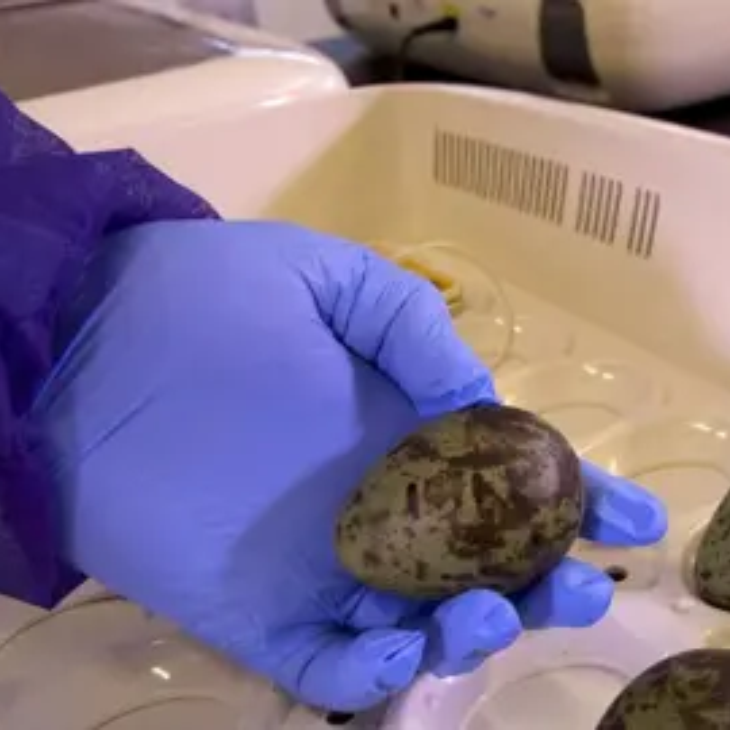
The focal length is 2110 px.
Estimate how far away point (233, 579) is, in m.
0.549
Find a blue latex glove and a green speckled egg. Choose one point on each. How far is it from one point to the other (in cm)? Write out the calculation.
Blue latex glove: at (274, 455), depth ≈ 55.7 cm
Green speckled egg: at (466, 506), depth ≈ 52.7 cm
Gap in the image plane ≈ 5.4 cm
Depth gap = 55.7 − 52.7 = 3.0 cm
Straight-line distance = √(gap in the image plane² + depth gap²) = √(5.4² + 3.0²) = 6.2 cm
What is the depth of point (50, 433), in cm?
55.0
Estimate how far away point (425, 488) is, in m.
0.528
